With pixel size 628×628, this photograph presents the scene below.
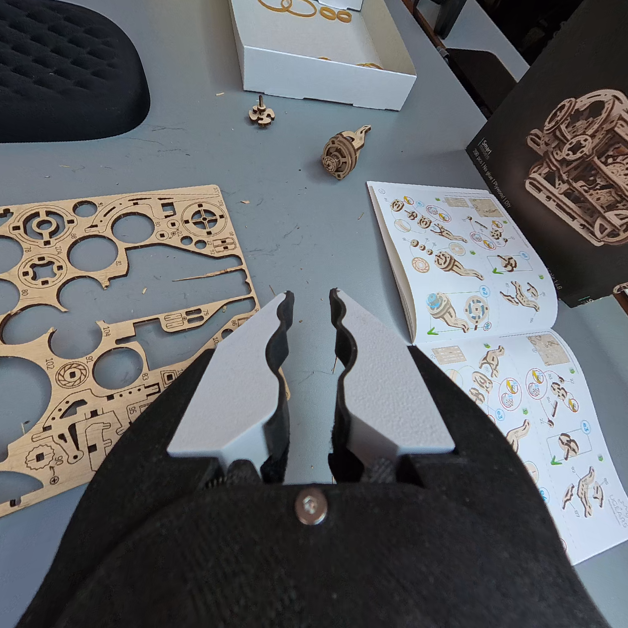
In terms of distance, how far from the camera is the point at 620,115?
0.190m

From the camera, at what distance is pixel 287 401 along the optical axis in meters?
0.165

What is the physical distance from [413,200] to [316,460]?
0.228 m

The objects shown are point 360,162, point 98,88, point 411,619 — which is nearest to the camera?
point 411,619

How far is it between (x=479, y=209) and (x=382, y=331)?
0.775 feet

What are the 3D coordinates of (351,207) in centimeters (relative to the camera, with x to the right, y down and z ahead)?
(3.3, -9.2, 23.4)

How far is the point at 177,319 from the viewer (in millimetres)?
162

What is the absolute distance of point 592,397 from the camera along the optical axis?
22.1cm

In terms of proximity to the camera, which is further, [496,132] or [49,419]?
[496,132]

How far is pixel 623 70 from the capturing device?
0.184m

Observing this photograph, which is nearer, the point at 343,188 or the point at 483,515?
the point at 483,515

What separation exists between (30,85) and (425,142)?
0.325 metres

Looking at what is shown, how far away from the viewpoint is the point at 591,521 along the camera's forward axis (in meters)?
0.181

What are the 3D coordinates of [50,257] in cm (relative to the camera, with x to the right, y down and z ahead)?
(-15.3, -3.3, 16.0)

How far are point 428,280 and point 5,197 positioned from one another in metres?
0.281

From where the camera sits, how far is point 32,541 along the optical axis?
0.119 metres

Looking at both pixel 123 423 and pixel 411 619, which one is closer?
pixel 411 619

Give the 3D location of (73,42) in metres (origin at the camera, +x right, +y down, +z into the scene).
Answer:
(-0.177, -0.200, 0.204)

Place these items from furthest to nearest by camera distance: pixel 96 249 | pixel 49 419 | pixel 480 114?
pixel 480 114 → pixel 96 249 → pixel 49 419

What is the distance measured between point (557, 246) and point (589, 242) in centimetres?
2.2

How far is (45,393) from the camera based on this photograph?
139mm

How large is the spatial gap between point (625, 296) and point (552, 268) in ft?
0.365

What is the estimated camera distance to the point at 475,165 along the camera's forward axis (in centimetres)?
29.6
